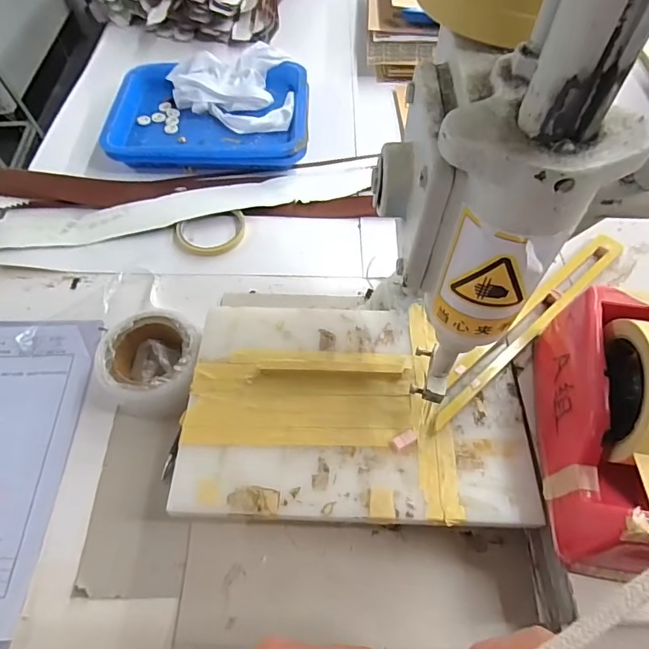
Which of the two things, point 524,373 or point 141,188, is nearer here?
point 524,373

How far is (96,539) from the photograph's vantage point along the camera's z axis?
16.04 inches

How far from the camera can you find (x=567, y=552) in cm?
34.0

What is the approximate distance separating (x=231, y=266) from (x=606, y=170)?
457 mm

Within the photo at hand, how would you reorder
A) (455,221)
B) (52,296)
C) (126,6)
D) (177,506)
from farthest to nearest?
(126,6) > (52,296) > (177,506) > (455,221)

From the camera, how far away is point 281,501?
37.2cm

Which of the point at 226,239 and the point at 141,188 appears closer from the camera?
the point at 226,239

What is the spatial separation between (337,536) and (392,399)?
5.18 inches

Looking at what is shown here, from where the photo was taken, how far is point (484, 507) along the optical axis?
369 millimetres

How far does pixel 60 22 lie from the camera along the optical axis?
183.1 cm

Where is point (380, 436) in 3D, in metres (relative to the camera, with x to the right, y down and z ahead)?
(0.048, 0.096, 0.399)

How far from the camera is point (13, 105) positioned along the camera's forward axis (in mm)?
1562

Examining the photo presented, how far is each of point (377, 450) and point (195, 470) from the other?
152 millimetres

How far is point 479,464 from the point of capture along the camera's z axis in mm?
388

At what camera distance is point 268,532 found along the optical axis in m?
0.41

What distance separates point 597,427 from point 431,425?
0.409 feet

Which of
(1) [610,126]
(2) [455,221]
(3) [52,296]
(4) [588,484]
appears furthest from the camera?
(3) [52,296]

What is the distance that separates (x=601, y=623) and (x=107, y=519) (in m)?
0.38

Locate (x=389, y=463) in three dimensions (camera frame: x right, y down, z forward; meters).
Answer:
(0.055, 0.116, 0.388)

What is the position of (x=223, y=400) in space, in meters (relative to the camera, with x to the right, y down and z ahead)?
(-0.091, 0.068, 0.416)

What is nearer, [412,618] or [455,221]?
[455,221]

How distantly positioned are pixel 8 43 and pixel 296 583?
190.3 centimetres

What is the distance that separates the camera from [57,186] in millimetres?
617
